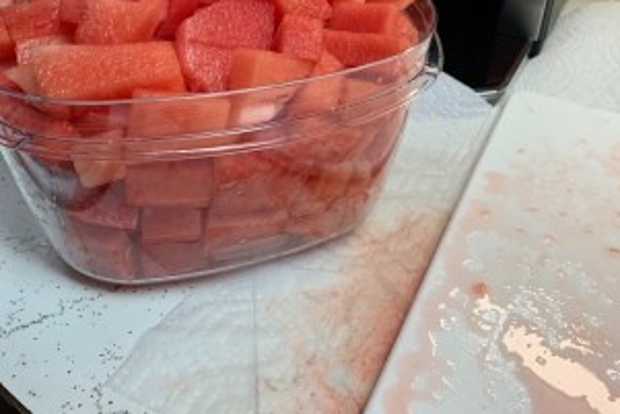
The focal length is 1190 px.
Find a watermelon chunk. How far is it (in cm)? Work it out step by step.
Pixel: (104, 69)
Opposite edges: (19, 64), (180, 69)
Size in the image = sqrt((180 - 19)^2 + (69 - 64)^2) = 161 px
Real size: about 7.5 cm
Distance = focal length * real size / size in the image = 1190 * 7.5 / 161 = 55.4 cm
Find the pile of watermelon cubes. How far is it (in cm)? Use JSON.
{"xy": [196, 83], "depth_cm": 56.8}
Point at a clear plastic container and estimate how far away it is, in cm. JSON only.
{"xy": [184, 174], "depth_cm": 56.8}
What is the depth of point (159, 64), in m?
0.559
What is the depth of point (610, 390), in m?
0.562
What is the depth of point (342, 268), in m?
0.632
